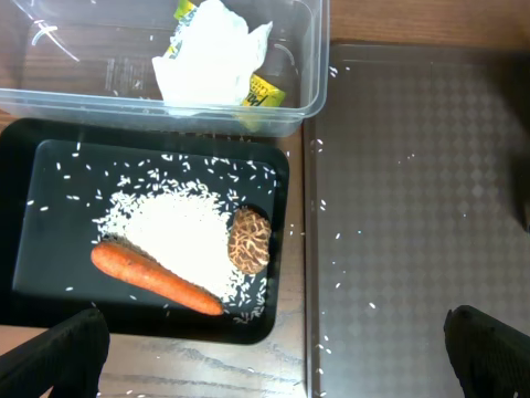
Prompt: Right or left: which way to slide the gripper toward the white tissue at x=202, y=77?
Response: Confirmed: left.

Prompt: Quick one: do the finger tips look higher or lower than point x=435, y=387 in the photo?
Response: The finger tips are higher in the photo.

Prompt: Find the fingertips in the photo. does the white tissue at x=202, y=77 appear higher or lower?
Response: In the photo, the white tissue at x=202, y=77 appears higher than the fingertips.

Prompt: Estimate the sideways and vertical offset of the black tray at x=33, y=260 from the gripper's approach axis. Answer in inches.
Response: You'd move 9.5 in left and 5.4 in down.

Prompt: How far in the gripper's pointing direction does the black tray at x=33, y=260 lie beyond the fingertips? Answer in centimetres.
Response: 21.9 cm along the approach axis.

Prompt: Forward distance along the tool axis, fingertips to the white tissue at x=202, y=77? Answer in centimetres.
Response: 28.7 cm more.

